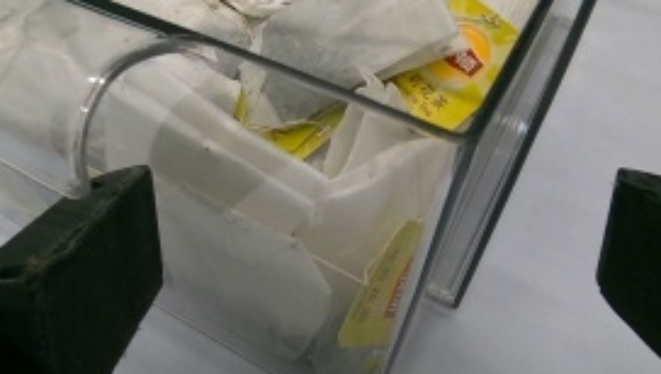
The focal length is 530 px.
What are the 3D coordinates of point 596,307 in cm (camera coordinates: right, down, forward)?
(8.1, 3.7, 16.1)

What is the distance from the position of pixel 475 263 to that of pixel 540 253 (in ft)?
0.11

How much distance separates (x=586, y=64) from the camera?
0.25 metres

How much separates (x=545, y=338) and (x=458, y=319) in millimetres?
26

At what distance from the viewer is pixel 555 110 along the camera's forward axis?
223 mm

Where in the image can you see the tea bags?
(343, 8)

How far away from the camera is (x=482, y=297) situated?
16.2 cm

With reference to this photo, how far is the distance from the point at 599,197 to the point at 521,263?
4.7 centimetres

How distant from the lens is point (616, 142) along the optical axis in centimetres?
21.2

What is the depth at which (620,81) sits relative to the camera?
24.0cm

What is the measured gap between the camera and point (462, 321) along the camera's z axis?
157 millimetres

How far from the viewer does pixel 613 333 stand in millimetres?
156

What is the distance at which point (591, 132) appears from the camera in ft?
0.71

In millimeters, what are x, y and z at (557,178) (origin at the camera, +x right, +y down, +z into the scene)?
(85, -3, 197)
